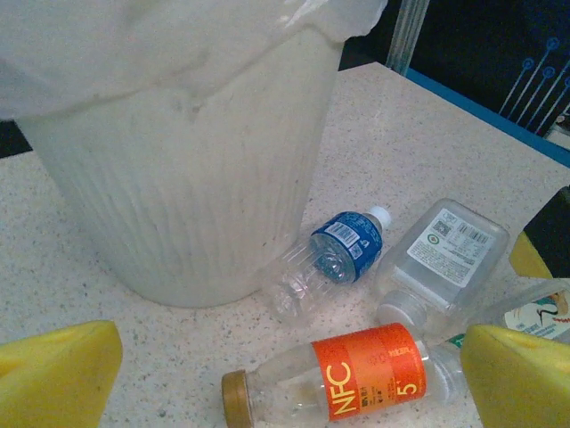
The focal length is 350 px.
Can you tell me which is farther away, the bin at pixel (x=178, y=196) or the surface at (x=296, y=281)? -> the surface at (x=296, y=281)
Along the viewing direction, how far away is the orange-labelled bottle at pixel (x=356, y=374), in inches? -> about 9.8 inches
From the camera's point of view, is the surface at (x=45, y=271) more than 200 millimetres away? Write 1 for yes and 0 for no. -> 1
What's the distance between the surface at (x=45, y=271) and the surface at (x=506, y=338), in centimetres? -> about 41.0 centimetres
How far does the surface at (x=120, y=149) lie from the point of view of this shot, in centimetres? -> about 18.4 centimetres
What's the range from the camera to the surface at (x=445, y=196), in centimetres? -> about 47.3 centimetres
